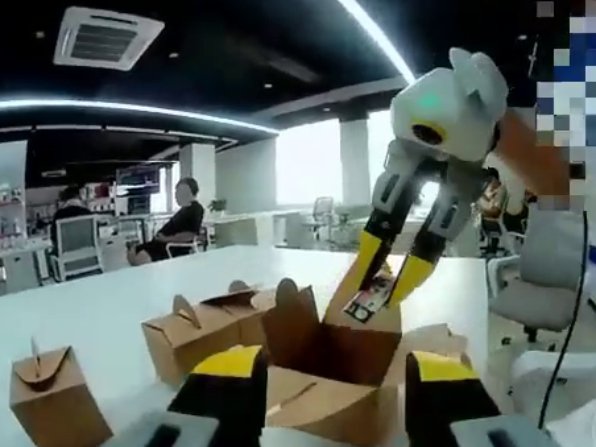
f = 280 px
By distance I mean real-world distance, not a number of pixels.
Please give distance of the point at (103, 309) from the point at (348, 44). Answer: Close to 10.6 ft.
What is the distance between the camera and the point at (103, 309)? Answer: It's about 1.8 ft away.
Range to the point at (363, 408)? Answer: I'd estimate 0.6 ft.
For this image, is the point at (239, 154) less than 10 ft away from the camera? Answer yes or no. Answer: No
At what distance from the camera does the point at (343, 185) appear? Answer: It's roughly 15.9 ft from the lens.
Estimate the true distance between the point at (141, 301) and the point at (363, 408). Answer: My estimate is 2.0 ft.
